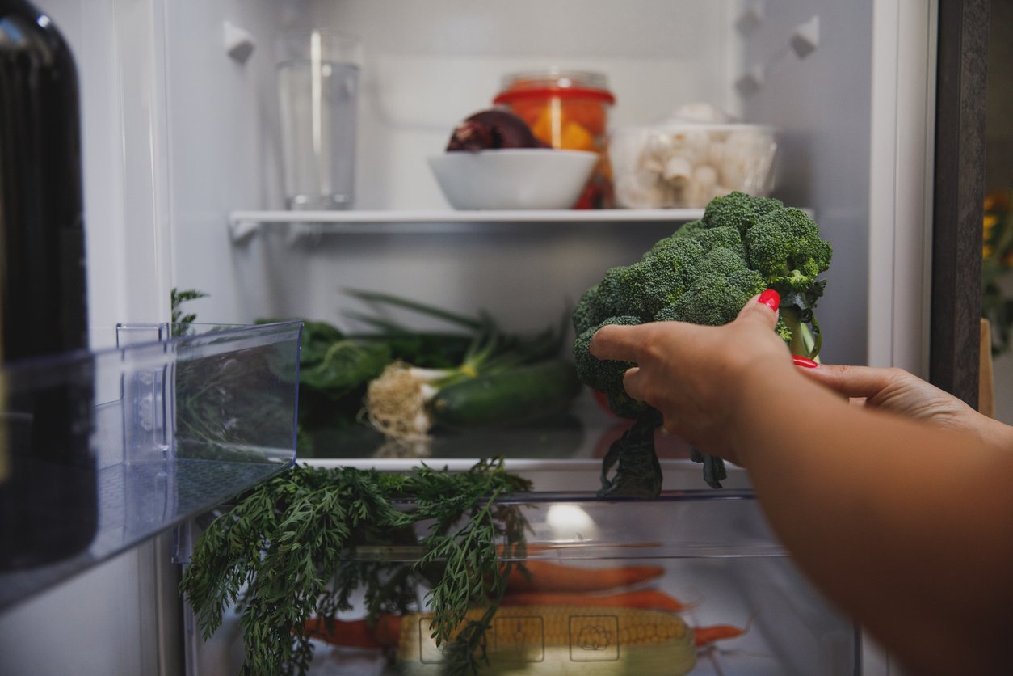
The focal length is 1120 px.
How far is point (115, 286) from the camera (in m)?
0.72
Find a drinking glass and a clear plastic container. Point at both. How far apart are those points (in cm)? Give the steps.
Drinking glass: pixel (318, 118), depth ≈ 96.3 cm
Clear plastic container: pixel (691, 163), depth ≈ 88.8 cm
Difference in the image plane ≈ 31.3 cm
Depth difference = 96.3 - 88.8 = 7.5 cm
Distance = sqrt(difference in the image plane^2 + depth difference^2) = sqrt(31.3^2 + 7.5^2) = 32.2 cm
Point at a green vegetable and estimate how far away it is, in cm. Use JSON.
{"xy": [707, 290], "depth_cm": 67.6}
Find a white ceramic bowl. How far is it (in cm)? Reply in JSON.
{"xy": [513, 176], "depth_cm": 88.4}
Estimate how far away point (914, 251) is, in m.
0.77
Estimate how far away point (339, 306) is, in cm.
110.0
